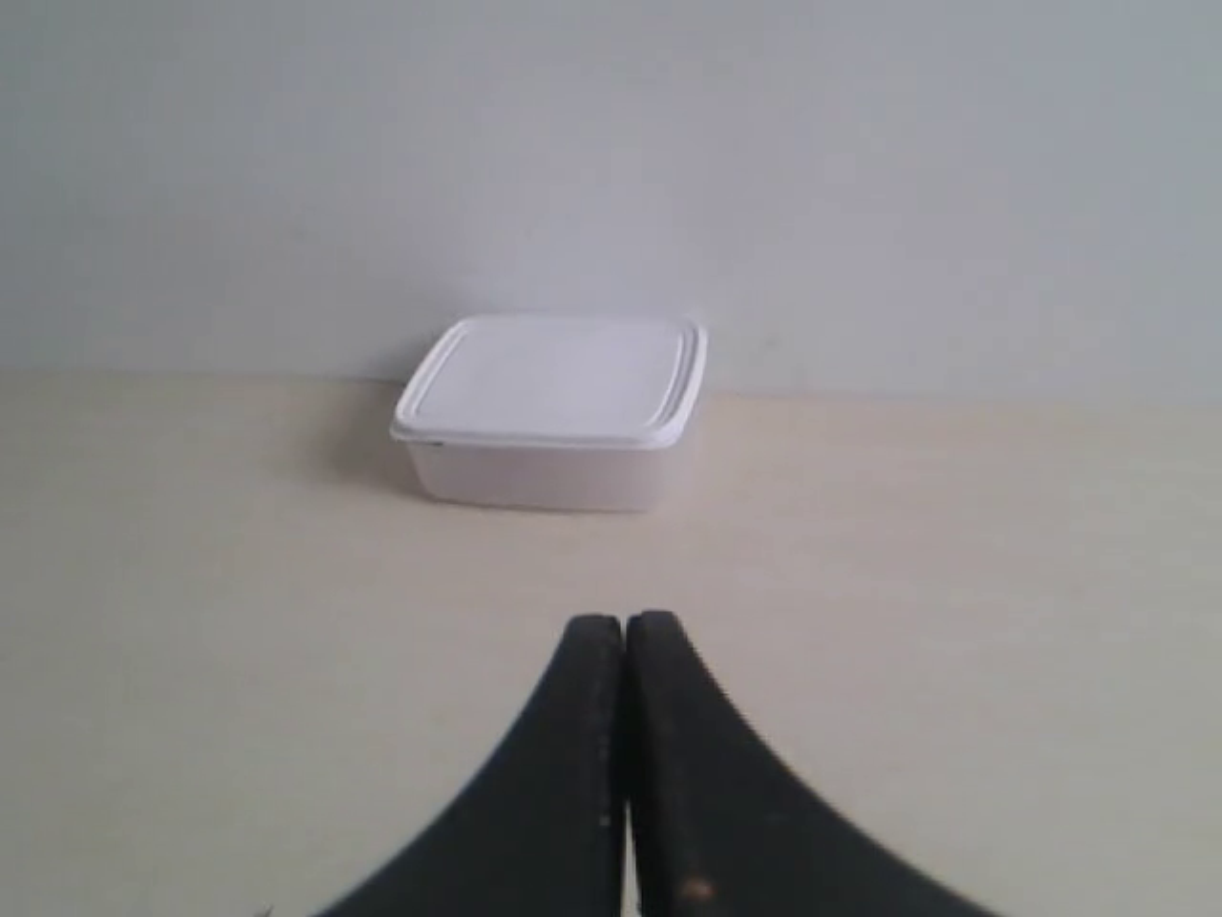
The depth of the container at (556, 405) is 572 millimetres.
Measured across, the container at (556, 405) comes to 190 millimetres.
